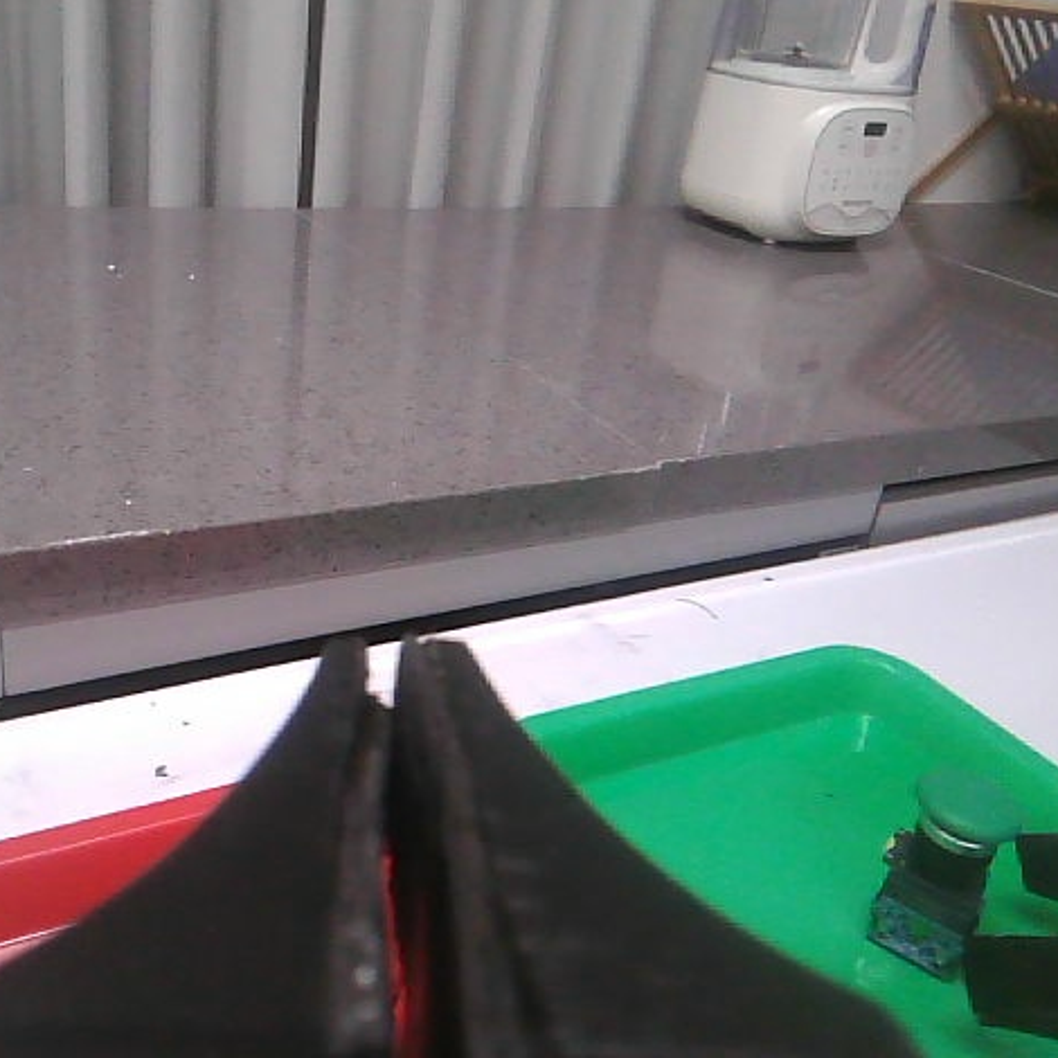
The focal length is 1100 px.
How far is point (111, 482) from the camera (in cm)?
57.0
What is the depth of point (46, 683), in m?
0.553
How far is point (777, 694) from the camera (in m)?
0.572
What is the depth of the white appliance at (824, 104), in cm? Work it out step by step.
Real size ~ 24.1 cm
Edge pixels: (702, 86), (911, 118)
Size in the image = sqrt((911 - 702)**2 + (118 - 86)**2) = 211 px
Depth = focal length * real size / size in the image = 1100 * 24.1 / 211 = 125.6 cm
